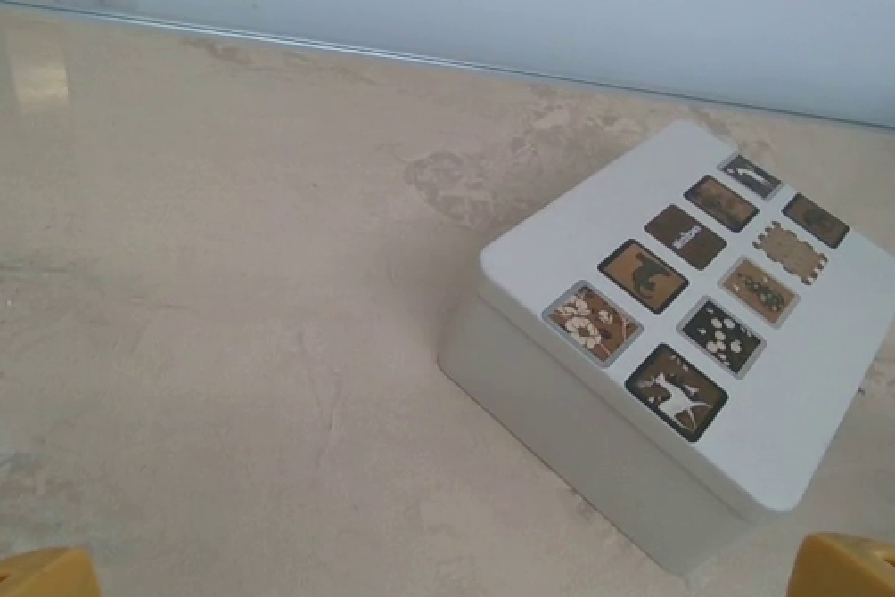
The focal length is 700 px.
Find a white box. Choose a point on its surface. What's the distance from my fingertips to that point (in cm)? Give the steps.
Where the fingertips would meet: at (437, 571), depth ≈ 9.4 cm
White box: at (680, 343), depth ≈ 33.2 cm
Ahead = object depth - fingertip depth = 33.2 - 9.4 = 23.8 cm
Right of the fingertips ≈ 11.8 cm
Down from the fingertips ≈ -2.2 cm
Total distance = √(ahead² + right² + down²) = √(23.8² + 11.8² + (-2.2)²) = 26.7 cm
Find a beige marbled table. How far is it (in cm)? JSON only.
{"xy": [191, 378], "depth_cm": 34.8}
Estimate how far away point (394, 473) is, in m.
0.344
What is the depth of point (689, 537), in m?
0.325
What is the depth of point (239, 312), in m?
0.381
